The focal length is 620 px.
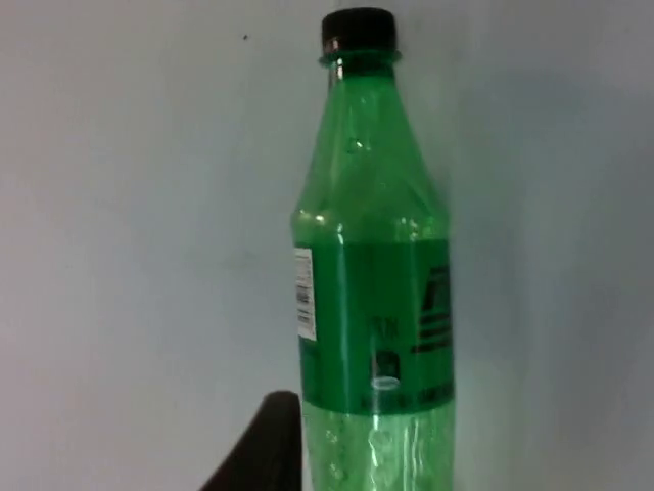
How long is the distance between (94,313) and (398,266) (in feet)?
0.519

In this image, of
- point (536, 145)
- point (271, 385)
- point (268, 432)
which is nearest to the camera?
point (268, 432)

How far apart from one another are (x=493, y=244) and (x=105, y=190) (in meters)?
0.179

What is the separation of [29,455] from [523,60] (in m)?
0.293

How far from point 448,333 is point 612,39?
0.143 m

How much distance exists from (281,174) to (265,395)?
0.335 ft

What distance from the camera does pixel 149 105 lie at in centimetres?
28.8

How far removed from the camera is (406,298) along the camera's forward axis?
0.219 metres

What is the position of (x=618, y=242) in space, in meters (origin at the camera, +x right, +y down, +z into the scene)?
(0.124, -0.009, 0.265)

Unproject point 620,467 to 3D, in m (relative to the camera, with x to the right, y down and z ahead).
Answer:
(0.127, 0.088, 0.271)

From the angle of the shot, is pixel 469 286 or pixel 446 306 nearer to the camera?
pixel 446 306

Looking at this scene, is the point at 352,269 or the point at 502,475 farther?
the point at 502,475

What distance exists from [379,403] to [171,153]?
151 millimetres

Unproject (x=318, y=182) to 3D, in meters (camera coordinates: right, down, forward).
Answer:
(-0.003, -0.031, 0.238)

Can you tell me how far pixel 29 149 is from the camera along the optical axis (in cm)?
29.7

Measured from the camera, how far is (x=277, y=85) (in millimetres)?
280

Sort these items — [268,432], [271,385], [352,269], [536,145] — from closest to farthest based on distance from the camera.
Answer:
[268,432] → [352,269] → [536,145] → [271,385]

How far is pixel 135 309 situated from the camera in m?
0.295

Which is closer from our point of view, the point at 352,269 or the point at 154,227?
the point at 352,269

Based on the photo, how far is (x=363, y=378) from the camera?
0.219 m

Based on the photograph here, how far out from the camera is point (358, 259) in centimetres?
21.9

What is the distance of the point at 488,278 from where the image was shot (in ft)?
0.896

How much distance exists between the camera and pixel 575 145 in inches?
10.44
